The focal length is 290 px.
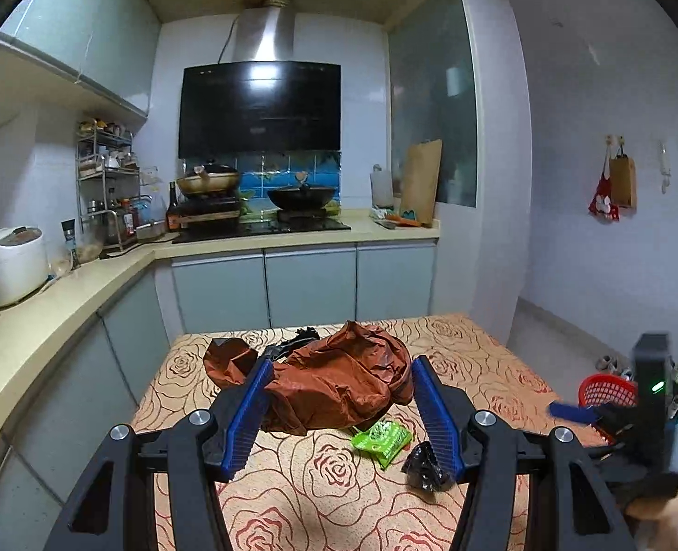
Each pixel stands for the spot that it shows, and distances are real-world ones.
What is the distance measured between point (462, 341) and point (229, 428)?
546 mm

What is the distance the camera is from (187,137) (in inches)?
46.62

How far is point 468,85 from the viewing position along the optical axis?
0.864 m

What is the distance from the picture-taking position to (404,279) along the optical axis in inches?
49.23

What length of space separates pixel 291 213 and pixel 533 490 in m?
1.339

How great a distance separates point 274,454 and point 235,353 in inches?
8.75

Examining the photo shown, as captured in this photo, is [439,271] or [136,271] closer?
[136,271]

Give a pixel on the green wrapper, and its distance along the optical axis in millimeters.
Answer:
(379, 440), 284 millimeters

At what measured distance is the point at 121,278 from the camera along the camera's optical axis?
0.628m

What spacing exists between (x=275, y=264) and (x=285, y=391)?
99.1 centimetres

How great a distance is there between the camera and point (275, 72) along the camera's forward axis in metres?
1.205

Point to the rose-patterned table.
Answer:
(321, 509)

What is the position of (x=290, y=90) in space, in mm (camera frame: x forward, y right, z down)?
(1266, -252, -973)

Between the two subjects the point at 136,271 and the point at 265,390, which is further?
the point at 136,271

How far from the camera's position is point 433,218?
4.089 feet

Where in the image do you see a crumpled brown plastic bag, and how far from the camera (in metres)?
(340,382), 0.123 metres

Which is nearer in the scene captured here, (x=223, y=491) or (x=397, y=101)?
(x=223, y=491)

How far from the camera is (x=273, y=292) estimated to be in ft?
3.604

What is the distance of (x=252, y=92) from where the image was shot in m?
1.212

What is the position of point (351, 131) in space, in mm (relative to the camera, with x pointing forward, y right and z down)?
(1527, 72, -843)
